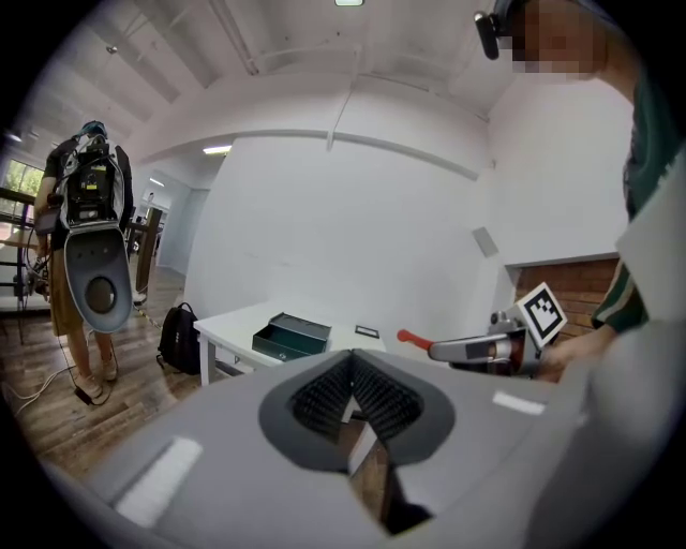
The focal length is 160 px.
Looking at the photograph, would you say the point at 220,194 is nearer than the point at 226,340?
No

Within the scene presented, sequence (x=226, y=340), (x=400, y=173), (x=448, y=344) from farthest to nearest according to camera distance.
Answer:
(x=400, y=173) → (x=226, y=340) → (x=448, y=344)

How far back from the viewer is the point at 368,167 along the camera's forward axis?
3.403ft

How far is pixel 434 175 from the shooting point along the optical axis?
3.309 feet

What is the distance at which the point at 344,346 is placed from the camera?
0.70 metres

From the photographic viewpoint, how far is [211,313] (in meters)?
1.08

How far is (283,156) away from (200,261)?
110.6 centimetres

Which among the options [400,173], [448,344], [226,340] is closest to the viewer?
[448,344]

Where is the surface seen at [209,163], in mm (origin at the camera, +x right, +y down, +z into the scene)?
(-1606, -1304, 1358)

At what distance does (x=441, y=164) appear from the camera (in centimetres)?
100.3

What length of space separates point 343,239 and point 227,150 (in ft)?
5.16

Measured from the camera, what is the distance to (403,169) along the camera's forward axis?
1.02m

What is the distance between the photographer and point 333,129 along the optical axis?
1010mm

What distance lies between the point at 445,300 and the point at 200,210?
7.510 ft

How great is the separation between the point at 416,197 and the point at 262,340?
1198 mm

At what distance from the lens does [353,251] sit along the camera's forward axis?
3.372 feet

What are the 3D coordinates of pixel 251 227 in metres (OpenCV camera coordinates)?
(-0.692, -0.336, 1.077)

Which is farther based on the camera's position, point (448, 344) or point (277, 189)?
point (277, 189)

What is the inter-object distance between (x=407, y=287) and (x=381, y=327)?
1.013 ft

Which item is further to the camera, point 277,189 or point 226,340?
point 277,189

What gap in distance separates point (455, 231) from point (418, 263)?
373 millimetres

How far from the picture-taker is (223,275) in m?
1.08

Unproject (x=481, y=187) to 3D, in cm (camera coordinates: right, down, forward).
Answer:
(105.1, -66.3, 93.5)
